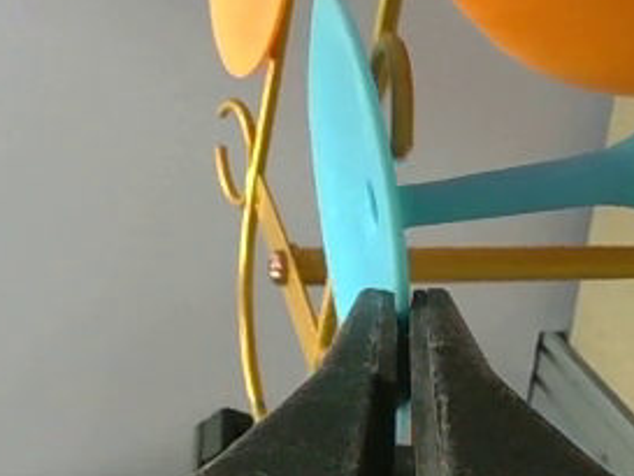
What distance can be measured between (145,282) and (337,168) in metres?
0.605

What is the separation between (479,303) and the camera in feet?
2.727

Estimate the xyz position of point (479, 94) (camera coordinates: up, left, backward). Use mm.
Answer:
(109, -124, -752)

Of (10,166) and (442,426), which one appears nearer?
(442,426)

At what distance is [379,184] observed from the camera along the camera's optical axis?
14.3 cm

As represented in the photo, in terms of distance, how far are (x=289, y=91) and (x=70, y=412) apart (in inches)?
11.63

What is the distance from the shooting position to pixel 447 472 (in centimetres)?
8.2

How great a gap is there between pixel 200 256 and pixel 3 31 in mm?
208

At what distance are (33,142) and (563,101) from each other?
1.277 feet

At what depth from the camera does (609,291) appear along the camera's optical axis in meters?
0.754

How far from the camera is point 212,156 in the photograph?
734 millimetres

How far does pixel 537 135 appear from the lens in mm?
773

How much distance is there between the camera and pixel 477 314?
2.743 feet

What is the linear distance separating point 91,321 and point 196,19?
0.236 meters

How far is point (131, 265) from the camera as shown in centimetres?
75.4

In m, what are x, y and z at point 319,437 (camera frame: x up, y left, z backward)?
(-0.018, 0.000, -0.091)

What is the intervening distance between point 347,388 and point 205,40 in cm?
62.4

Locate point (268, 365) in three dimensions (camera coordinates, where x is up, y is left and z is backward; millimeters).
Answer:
(-100, 36, -808)

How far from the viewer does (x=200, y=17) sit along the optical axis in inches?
27.43
